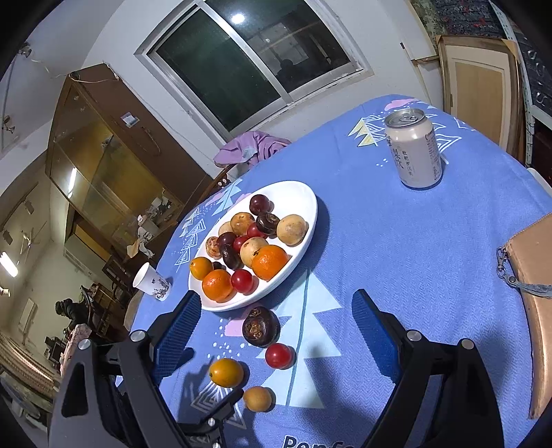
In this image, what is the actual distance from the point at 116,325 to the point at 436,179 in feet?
13.161

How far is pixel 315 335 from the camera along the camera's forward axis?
0.640 feet

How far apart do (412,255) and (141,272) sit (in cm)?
55.0

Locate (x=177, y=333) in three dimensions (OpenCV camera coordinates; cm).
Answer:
(-4.6, 4.5, 8.2)

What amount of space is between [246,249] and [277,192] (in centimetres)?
14.6

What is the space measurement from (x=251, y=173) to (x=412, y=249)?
0.499 m

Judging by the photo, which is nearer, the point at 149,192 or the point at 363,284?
the point at 363,284

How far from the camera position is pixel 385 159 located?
0.300 meters

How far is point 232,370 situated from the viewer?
0.190 m

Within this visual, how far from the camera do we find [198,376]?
239mm

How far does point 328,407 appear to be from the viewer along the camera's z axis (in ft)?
0.441

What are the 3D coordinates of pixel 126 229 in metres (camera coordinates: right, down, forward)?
(-1.374, -0.053, 1.581)

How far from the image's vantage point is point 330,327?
0.192 metres

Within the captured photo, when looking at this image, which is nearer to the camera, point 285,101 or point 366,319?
point 366,319

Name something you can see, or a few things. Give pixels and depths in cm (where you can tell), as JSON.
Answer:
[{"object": "white oval plate", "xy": [307, 196], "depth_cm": 31.5}, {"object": "yellow-orange fruit", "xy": [226, 372], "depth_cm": 18.7}, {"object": "purple cloth", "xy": [252, 146], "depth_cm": 107.8}, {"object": "red fruit", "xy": [278, 356], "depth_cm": 18.1}, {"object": "dark wrinkled fruit", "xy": [260, 326], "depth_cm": 21.8}, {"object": "tan pouch", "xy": [531, 276]}]

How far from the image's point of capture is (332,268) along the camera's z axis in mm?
240

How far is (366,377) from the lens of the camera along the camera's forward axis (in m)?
0.137

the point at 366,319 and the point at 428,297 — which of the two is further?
the point at 428,297
